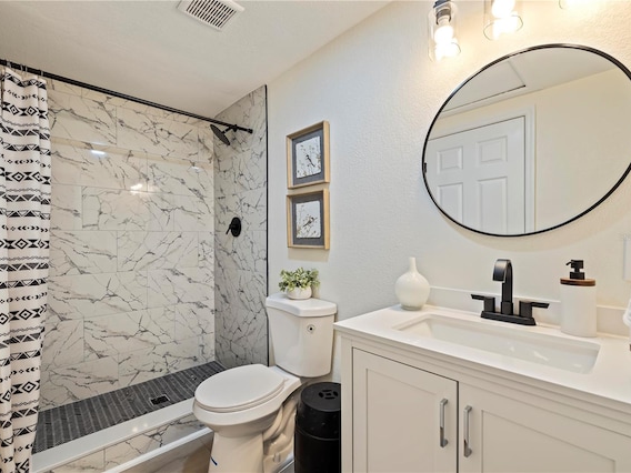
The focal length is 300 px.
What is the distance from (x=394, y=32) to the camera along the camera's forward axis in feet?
4.66

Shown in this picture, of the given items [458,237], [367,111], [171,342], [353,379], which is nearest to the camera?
[353,379]

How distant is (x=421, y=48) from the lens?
1.34 meters

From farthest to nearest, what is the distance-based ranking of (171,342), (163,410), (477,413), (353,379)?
(171,342) > (163,410) > (353,379) > (477,413)

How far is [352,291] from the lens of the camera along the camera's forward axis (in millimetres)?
1591

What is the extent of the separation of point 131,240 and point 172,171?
2.18 feet

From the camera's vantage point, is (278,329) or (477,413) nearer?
(477,413)

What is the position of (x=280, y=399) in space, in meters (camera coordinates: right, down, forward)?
(-0.18, 0.80, 1.46)

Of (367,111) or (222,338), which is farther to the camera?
(222,338)

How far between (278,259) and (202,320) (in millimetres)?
1133

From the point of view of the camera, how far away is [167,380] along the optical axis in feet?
7.64

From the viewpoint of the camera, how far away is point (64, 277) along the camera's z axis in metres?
1.99

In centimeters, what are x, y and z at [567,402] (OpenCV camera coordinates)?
(52, 34, 64)

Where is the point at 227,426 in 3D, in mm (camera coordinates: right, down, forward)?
(-389, 834, 1282)

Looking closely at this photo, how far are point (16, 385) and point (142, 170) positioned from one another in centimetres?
159

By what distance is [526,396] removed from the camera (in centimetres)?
69

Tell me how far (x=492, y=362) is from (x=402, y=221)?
2.48 ft

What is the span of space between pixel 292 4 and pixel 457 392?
1.71 meters

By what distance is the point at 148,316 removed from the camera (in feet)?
7.68

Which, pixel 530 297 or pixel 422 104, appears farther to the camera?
pixel 422 104

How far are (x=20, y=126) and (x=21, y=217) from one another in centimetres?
48

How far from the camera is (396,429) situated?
3.01 ft

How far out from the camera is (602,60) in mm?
949
